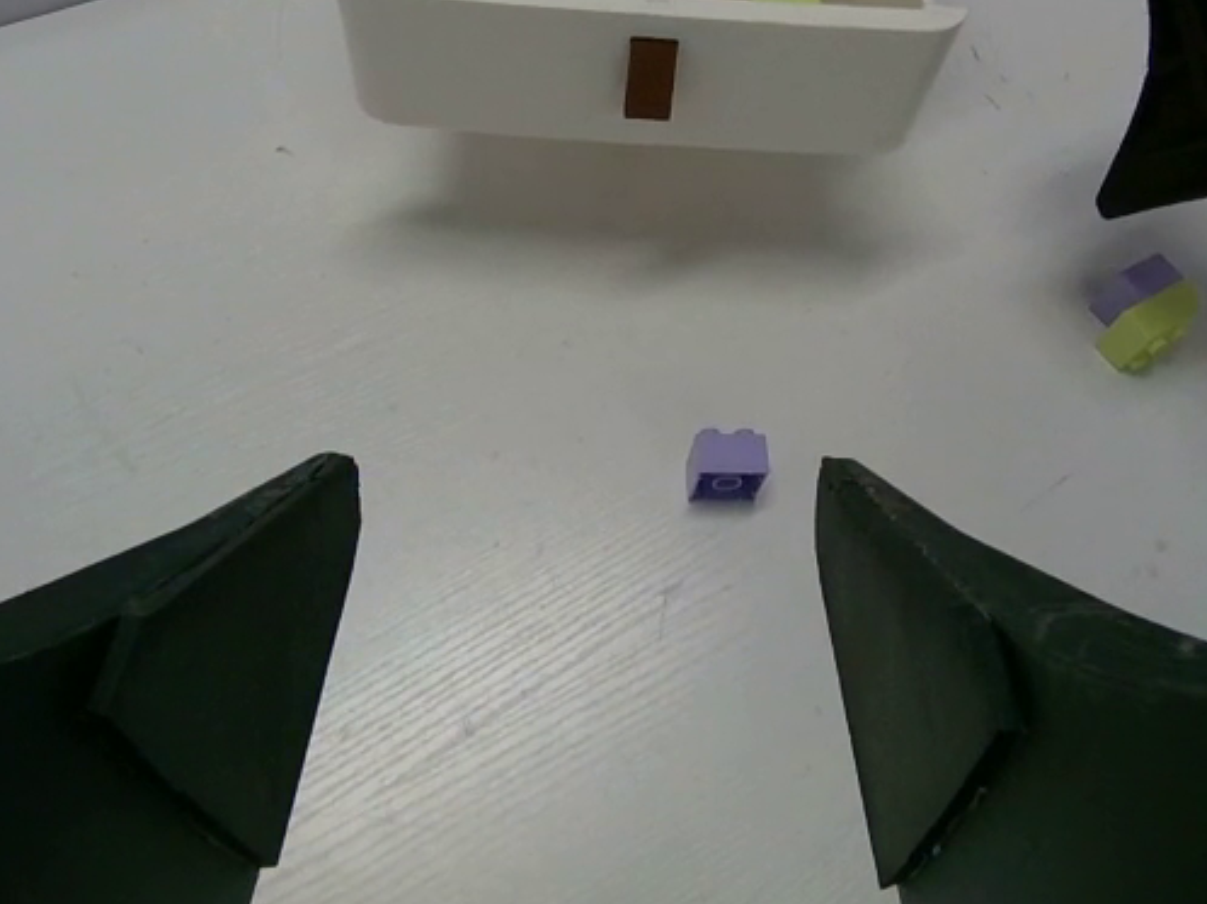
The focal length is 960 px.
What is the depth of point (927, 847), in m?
0.09
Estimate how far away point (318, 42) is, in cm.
57.6
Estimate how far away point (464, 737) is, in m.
0.38
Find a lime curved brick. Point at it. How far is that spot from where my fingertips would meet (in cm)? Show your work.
Where the fingertips would meet: pixel (582, 477), depth ≈ 14.9 cm
Lime curved brick: pixel (1150, 325), depth ≈ 47.6 cm
Forward = object depth - fingertip depth = 47.6 - 14.9 = 32.7 cm
Right of the fingertips ≈ 27.4 cm
Down from the fingertips ≈ -3.9 cm
Distance = √(forward² + right² + down²) = √(32.7² + 27.4² + (-3.9)²) = 42.8 cm
